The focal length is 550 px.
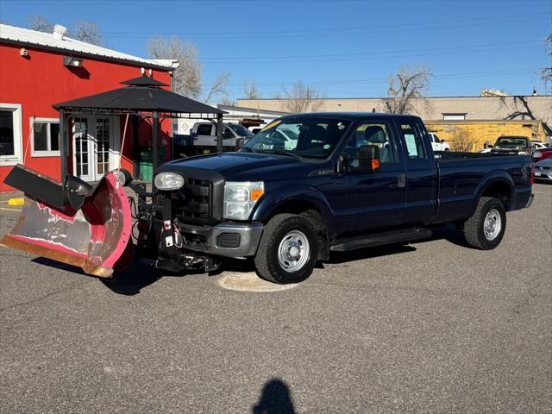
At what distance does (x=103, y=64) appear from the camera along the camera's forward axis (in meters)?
17.2

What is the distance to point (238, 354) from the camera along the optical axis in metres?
4.45

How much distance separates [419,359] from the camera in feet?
14.6

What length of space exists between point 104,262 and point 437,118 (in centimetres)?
7265

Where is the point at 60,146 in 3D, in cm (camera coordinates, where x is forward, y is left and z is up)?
(1479, 575, 163)

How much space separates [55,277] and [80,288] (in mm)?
606

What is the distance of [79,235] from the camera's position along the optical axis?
609cm

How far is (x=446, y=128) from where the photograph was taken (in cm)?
4825

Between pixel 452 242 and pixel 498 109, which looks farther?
pixel 498 109

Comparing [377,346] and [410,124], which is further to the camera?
[410,124]

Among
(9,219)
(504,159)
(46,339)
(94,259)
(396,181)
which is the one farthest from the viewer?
(9,219)

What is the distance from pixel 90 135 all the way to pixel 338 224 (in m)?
12.8

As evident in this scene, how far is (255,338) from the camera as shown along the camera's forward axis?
15.7 feet

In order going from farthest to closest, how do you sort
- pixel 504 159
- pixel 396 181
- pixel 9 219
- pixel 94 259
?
pixel 9 219
pixel 504 159
pixel 396 181
pixel 94 259

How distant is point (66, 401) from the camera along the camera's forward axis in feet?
11.9

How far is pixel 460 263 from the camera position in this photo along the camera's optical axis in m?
7.82

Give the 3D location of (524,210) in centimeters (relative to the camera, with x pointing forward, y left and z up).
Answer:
(1377, -620, -10)

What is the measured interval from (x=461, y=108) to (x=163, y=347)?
236ft

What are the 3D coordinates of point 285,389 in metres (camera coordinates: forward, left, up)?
(3.87, -0.06, -1.28)

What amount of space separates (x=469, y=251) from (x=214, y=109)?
338 inches

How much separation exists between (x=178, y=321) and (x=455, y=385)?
2.50 m

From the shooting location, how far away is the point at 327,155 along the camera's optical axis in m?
6.73

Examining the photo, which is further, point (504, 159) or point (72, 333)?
point (504, 159)
